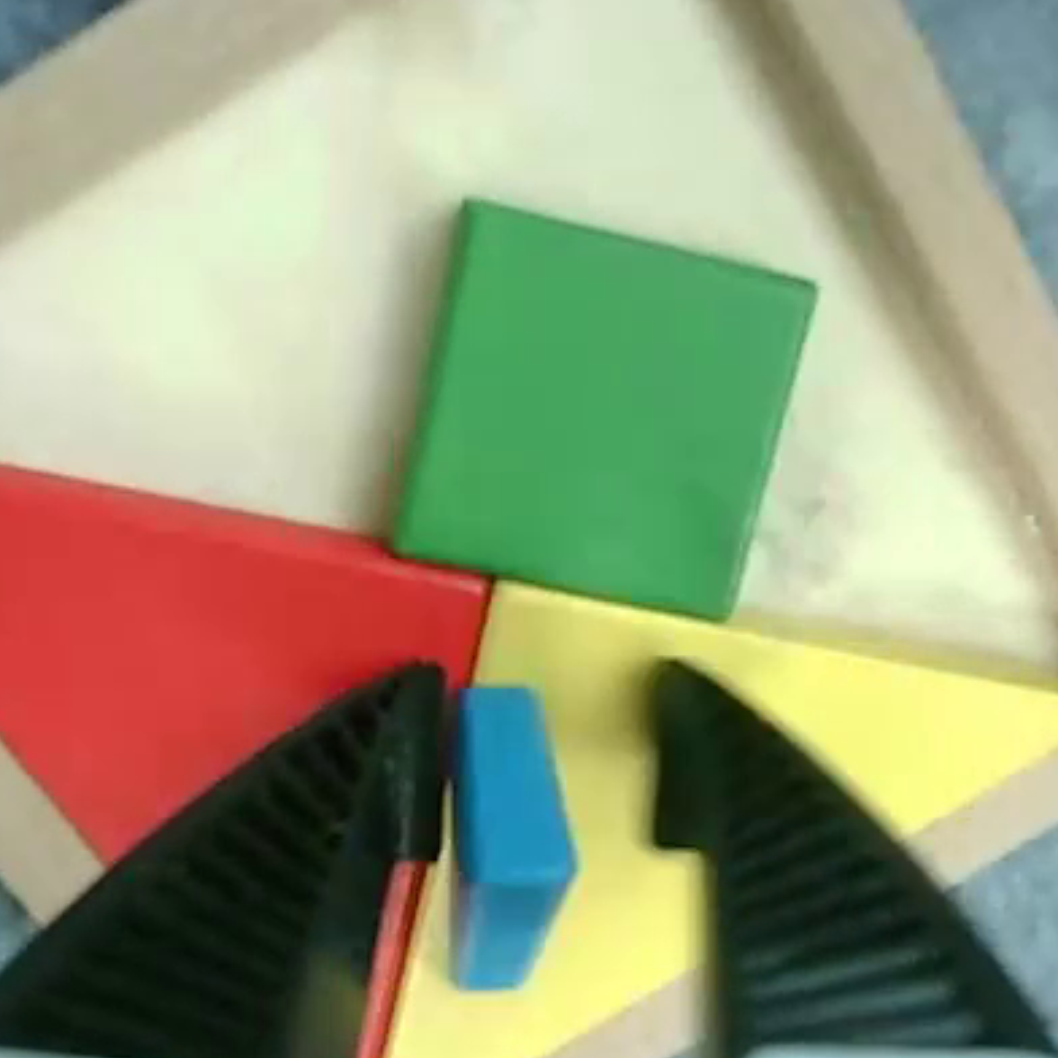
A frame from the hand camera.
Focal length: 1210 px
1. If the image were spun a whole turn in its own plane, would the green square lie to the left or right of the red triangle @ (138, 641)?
right
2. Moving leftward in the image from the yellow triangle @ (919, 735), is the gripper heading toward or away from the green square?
toward
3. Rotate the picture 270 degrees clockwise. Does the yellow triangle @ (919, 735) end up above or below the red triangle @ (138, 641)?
above
